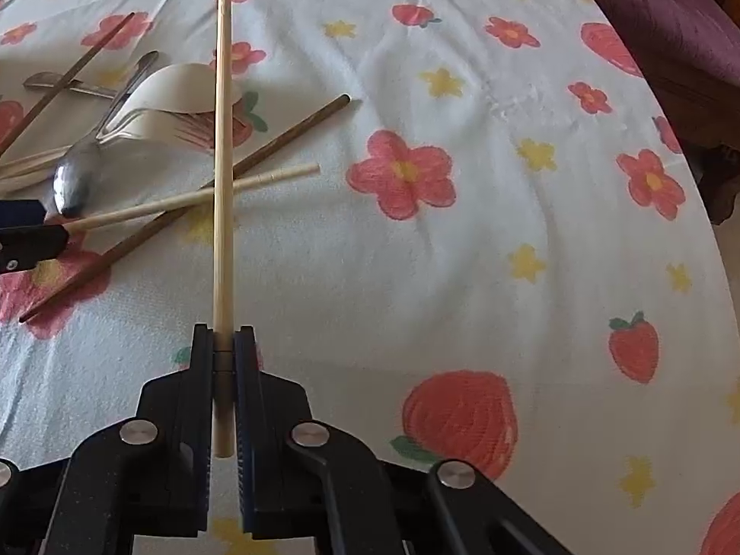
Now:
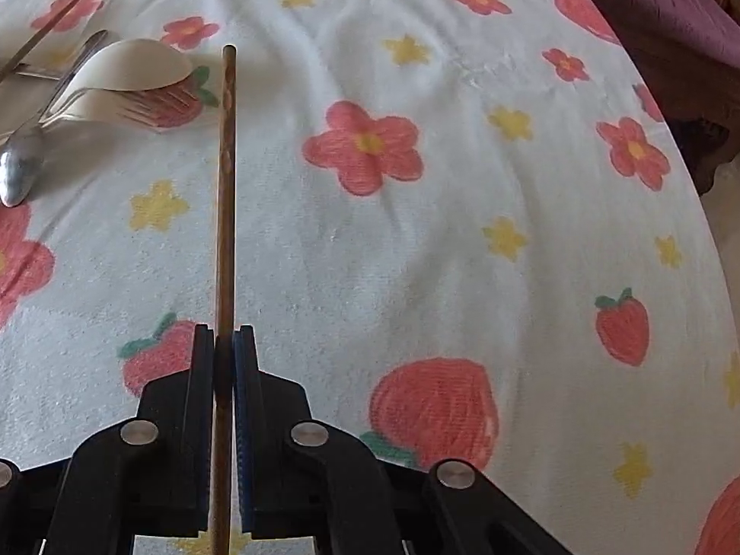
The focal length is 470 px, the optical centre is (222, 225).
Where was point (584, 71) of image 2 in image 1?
[607, 103]
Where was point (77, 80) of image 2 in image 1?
[132, 100]
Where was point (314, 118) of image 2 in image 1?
[356, 146]
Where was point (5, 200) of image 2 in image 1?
[62, 211]
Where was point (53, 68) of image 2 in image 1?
[107, 86]
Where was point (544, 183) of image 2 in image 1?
[566, 212]
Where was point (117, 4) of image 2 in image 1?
[166, 26]
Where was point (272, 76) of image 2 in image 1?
[316, 104]
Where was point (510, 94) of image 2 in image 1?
[537, 127]
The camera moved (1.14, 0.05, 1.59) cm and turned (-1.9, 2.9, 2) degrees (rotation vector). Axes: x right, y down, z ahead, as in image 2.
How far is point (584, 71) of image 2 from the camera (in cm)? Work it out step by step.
Same point in image 1: (607, 103)
Lens distortion: too large to triangulate
Depth by eye ~ 22.6 cm
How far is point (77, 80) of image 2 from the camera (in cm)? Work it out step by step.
Same point in image 1: (132, 100)
Lens distortion: too large to triangulate
Depth by eye ~ 23.1 cm
